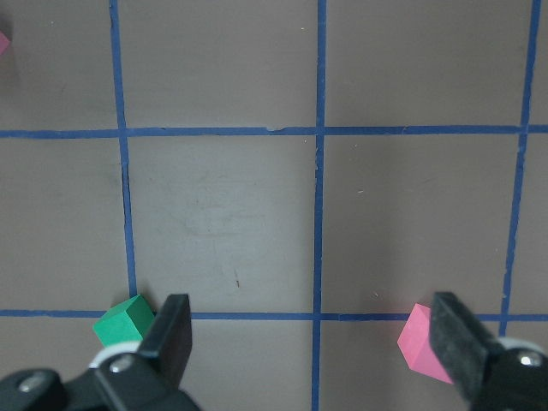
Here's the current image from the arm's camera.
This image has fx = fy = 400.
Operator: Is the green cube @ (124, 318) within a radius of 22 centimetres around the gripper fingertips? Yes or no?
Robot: no
